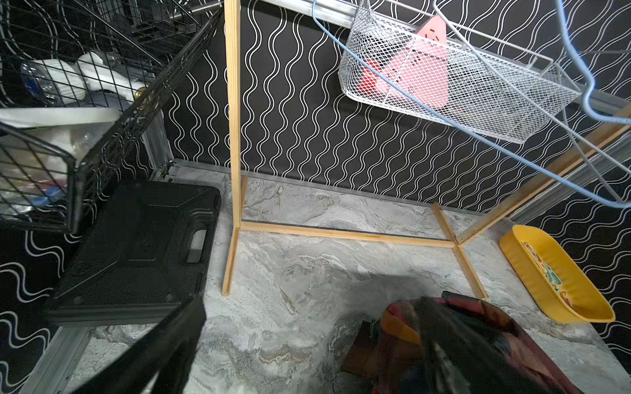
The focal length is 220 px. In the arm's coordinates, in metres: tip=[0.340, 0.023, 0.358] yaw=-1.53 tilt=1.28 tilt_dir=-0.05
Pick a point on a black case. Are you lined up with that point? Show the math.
Black case: at (137, 246)
Spot straight below the gripper: below the picture
Gap right in the picture ≈ -0.214 m
Gap up in the picture ≈ 0.160 m
Picture right, in the arm's axes = (cos(yaw), sin(yaw)) = (cos(-1.53), sin(-1.53)) = (0.041, -0.999)
Picture up, in the arm's axes = (-sin(yaw), cos(yaw)) = (0.999, 0.041)
Move = gap right × picture right + gap up × picture up = -0.214 × (0.041, -0.999) + 0.160 × (0.999, 0.041) = (0.151, 0.220) m
Target = tip + move = (0.340, 0.023) + (0.151, 0.220) = (0.491, 0.243) m
Length of the move = √(0.151² + 0.220²) = 0.267 m
Lined up (within 0.02 m)? 0.267 ≥ 0.02, so no
